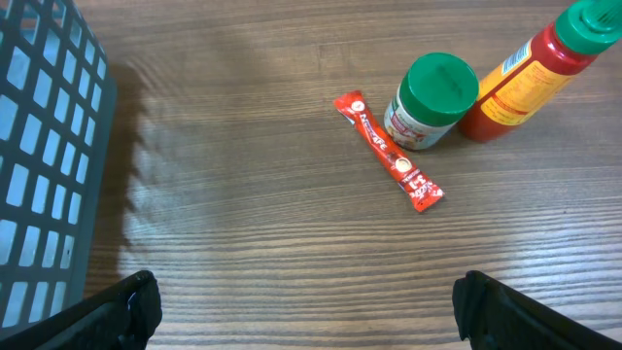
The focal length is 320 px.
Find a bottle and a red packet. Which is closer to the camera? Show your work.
Bottle: at (521, 86), depth ≈ 27.8 cm
Red packet: at (424, 192), depth ≈ 32.4 cm
Depths: 27.8 < 32.4
Answer: bottle
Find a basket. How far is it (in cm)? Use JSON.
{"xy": [56, 82], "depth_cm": 24.1}
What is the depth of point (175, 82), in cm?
37.1
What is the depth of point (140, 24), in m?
0.396
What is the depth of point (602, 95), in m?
0.383
